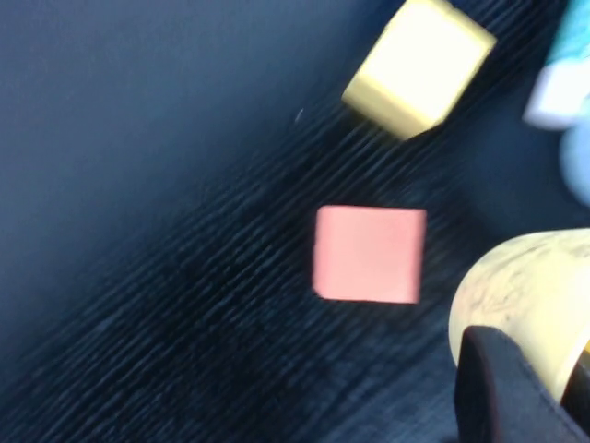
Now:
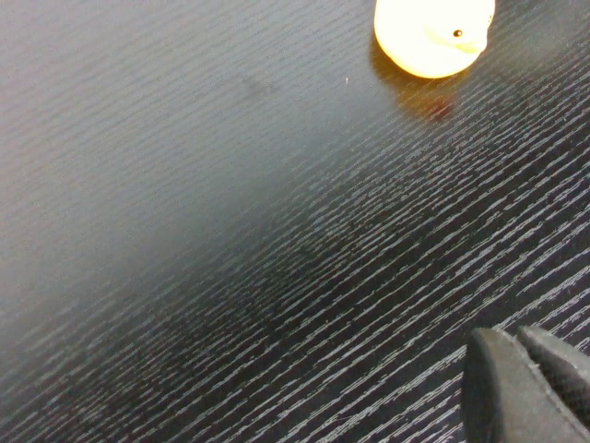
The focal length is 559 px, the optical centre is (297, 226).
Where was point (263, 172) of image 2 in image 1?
out of view
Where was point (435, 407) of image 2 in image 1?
out of view
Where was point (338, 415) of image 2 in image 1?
out of view
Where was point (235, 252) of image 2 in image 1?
out of view
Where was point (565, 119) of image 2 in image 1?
out of view
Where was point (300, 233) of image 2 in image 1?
out of view
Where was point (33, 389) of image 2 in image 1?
out of view
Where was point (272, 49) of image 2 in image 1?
out of view
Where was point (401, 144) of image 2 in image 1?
out of view
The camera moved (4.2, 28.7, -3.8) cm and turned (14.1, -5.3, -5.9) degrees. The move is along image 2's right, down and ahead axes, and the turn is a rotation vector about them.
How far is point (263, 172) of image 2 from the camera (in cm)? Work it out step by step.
Match in image 1: out of view, so can't triangulate
Depth ≈ 23.7 cm
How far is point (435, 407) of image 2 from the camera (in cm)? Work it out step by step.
Match in image 1: out of view, so can't triangulate
Depth ≈ 20.6 cm
